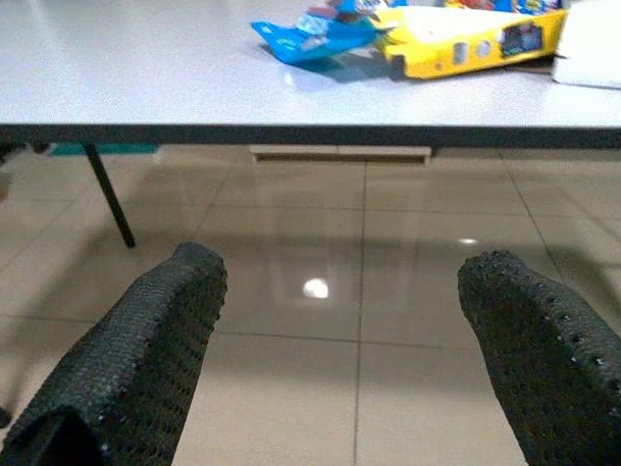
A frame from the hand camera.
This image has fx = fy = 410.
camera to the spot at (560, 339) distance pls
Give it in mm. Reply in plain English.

About 66 millimeters from the camera.

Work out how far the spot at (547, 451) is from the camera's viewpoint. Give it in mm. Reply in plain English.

The spot at (547, 451) sits about 69 millimeters away.

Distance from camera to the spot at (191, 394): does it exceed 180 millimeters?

No.

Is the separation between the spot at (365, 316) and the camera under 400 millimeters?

No.

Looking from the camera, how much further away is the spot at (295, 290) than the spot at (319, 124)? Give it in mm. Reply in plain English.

The spot at (295, 290) sits 779 millimeters further back.

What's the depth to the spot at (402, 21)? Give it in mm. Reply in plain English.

The spot at (402, 21) sits about 382 millimeters away.

